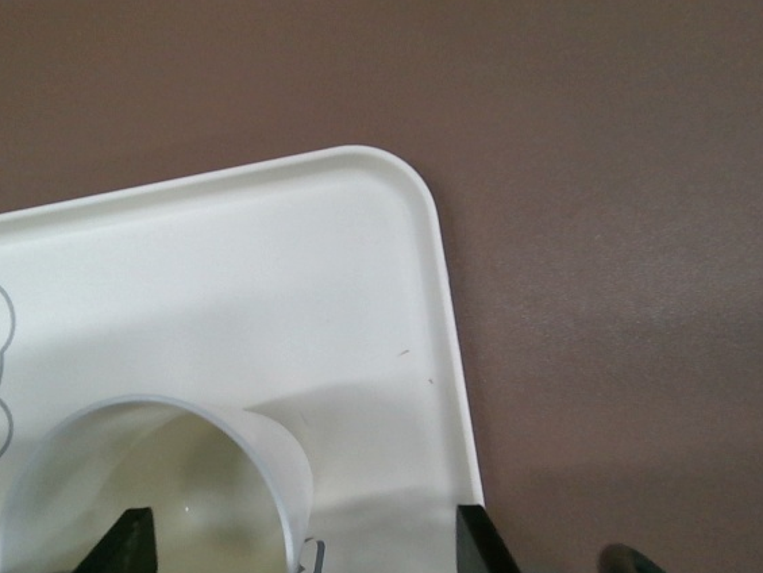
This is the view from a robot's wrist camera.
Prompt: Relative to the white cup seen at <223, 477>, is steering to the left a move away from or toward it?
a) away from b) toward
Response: b)

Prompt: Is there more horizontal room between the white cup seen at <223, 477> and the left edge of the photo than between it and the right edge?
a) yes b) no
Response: b)

